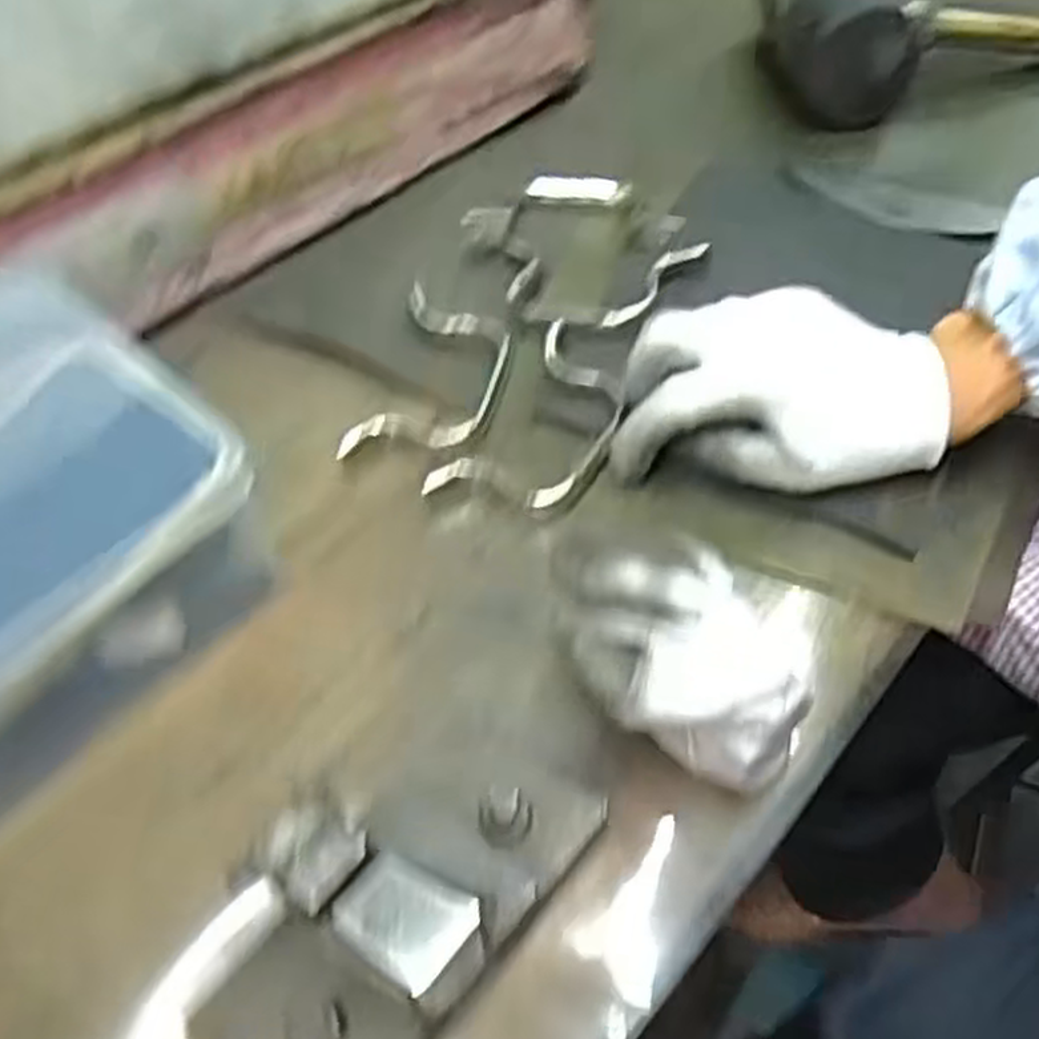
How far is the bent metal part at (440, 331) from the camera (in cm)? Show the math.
Edges: (423, 286), (338, 463)
Physical span ≈ 8.7 cm
Span in the image = √((423 - 338)² + (463 - 286)²) = 196 px
Focal length ≈ 1030 px
Distance from the camera = focal length × physical span / span in the image = 1030 × 8.7 / 196 = 45.7 cm
